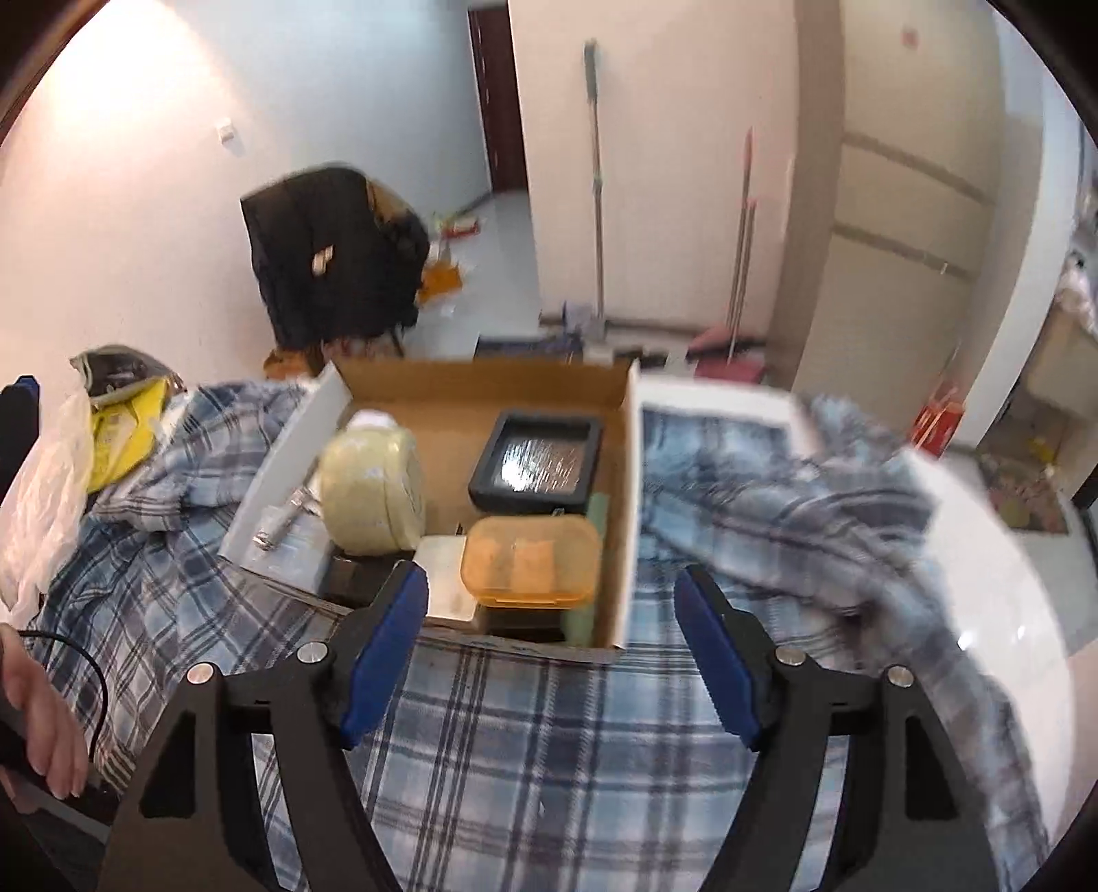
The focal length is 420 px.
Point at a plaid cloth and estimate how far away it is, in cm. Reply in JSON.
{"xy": [514, 754], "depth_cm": 16.4}
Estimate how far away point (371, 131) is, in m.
1.885
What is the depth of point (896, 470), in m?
0.206
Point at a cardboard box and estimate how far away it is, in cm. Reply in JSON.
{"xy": [481, 391], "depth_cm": 30.9}
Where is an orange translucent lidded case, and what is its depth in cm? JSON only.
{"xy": [528, 560], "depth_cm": 18.2}
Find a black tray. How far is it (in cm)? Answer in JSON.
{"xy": [539, 460], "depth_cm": 25.7}
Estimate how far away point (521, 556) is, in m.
0.184
